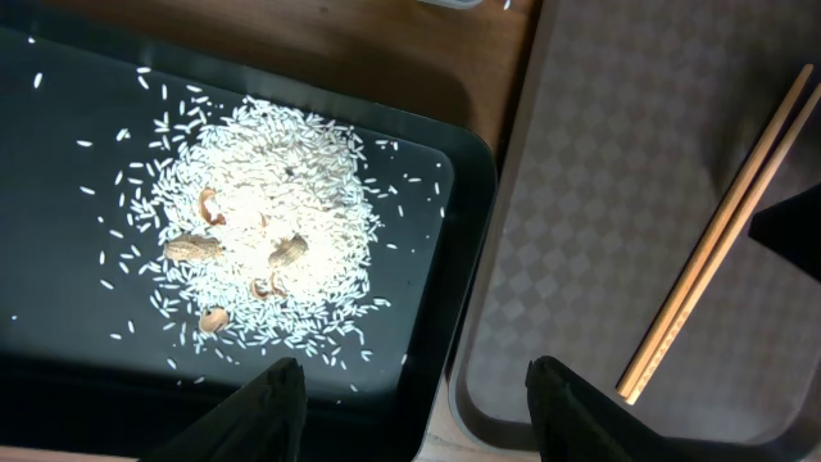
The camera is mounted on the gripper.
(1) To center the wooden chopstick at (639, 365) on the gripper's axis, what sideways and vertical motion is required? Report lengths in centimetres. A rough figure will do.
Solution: The alignment correction needed for the wooden chopstick at (639, 365) in the gripper frame is 15 cm to the right and 13 cm down.
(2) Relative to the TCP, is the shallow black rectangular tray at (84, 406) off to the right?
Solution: no
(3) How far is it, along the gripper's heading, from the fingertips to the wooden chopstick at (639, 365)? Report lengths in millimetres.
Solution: Approx. 139 mm.
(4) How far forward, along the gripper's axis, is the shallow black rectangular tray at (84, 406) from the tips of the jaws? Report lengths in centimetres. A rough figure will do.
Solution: 8 cm in the pointing direction.
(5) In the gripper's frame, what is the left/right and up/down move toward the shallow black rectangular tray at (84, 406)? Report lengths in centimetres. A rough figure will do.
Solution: You'd move 17 cm to the left and 10 cm down.
